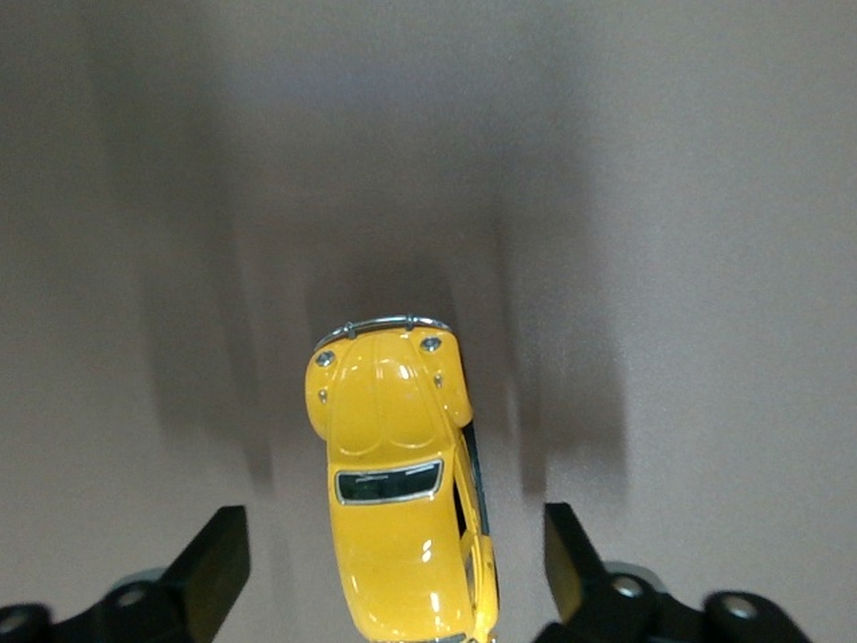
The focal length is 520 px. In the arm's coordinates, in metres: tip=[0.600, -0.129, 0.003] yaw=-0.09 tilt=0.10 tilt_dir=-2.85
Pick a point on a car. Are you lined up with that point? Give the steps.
Car: at (388, 401)
Where the gripper would land: (397, 512)
Gap right in the image ≈ 0.003 m
Gap up in the image ≈ 0.045 m
Image right, in the arm's axes = (cos(yaw), sin(yaw)) = (cos(-0.09), sin(-0.09)) = (0.996, -0.090)
Image up, in the arm's axes = (-sin(yaw), cos(yaw)) = (0.090, 0.996)
Move = gap right * image right + gap up * image up = 0.003 * (0.996, -0.090) + 0.045 * (0.090, 0.996) = (0.007, 0.045) m
New position = tip + move = (0.600, -0.129) + (0.007, 0.045) = (0.607, -0.084) m
Distance to move = sqrt(0.007^2 + 0.045^2) = 0.046 m
Lined up (within 0.02 m)? 0.046 >= 0.02, so no
